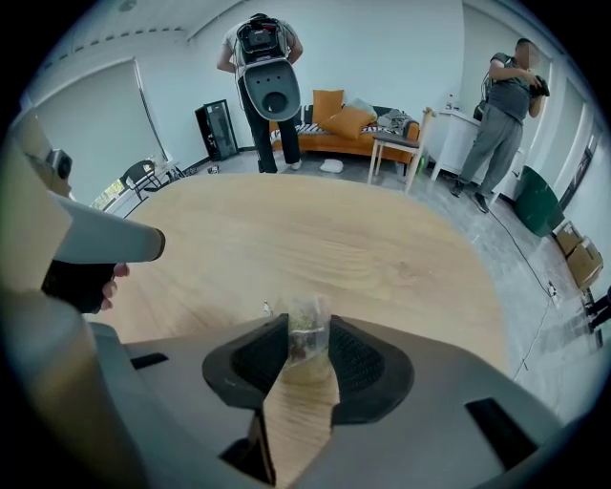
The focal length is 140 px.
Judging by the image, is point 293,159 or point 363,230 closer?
point 363,230

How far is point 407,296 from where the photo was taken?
4.56 inches

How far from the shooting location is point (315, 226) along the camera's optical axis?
0.598 feet

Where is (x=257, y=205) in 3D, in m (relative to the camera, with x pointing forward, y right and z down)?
(0.226, -0.086, -0.069)

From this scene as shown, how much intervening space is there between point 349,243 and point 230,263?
0.140 metres

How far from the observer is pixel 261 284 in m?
0.136

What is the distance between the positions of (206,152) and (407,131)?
3363 millimetres

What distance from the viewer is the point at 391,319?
0.105 m

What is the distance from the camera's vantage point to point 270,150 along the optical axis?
3.557ft

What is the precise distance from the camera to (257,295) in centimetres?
12.8

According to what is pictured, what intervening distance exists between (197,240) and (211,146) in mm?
3118

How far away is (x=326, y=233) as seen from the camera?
0.174 m

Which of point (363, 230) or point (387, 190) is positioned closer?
point (363, 230)

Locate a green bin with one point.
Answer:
(537, 201)

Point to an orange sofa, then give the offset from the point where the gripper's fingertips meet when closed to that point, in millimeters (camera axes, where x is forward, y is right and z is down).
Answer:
[357,135], offset (941, 433, -1043)

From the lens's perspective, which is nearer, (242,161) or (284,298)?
(284,298)

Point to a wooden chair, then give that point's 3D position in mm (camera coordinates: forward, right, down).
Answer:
[397, 145], at (742, 580, -668)

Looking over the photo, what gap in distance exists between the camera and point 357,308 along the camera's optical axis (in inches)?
4.51

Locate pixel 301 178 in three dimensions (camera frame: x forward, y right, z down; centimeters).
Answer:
(28.0, -1.6, -14.3)

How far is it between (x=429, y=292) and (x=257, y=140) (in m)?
1.385
